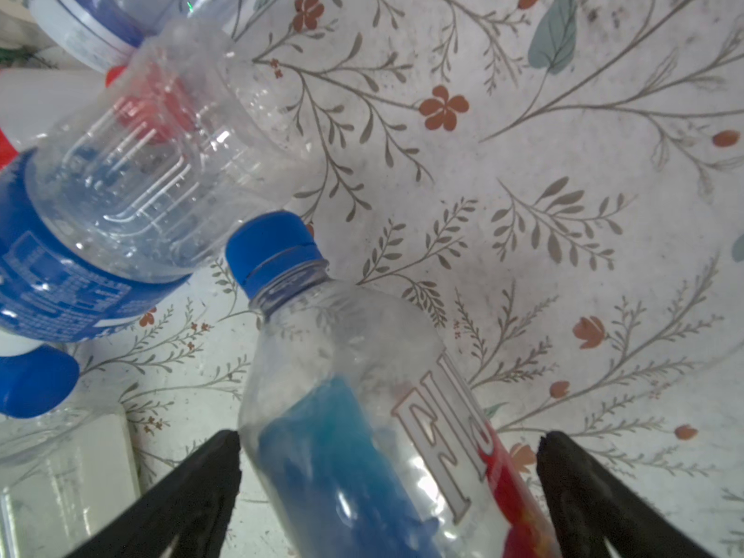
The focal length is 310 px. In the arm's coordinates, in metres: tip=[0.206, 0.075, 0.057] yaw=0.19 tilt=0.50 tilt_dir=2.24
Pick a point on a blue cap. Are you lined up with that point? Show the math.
Blue cap: at (37, 386)
Going straight down, the gripper lands at: (415, 388)
Gap right in the picture: about -0.178 m
Gap up in the picture: about -0.003 m
Picture right, in the arm's axes = (cos(yaw), sin(yaw)) = (cos(0.19), sin(0.19)) = (0.982, 0.189)
Picture up, in the arm's axes = (-sin(yaw), cos(yaw)) = (-0.189, 0.982)
Move = gap right * picture right + gap up * picture up = -0.178 * (0.982, 0.189) + (-0.003) * (-0.189, 0.982) = (-0.174, -0.037) m
Goal = tip + move = (0.206, 0.075) + (-0.174, -0.037) = (0.032, 0.038) m
Distance to move = sqrt((-0.174)^2 + (-0.037)^2) = 0.178 m
Lined up (within 0.02 m)? 0.178 >= 0.02, so no
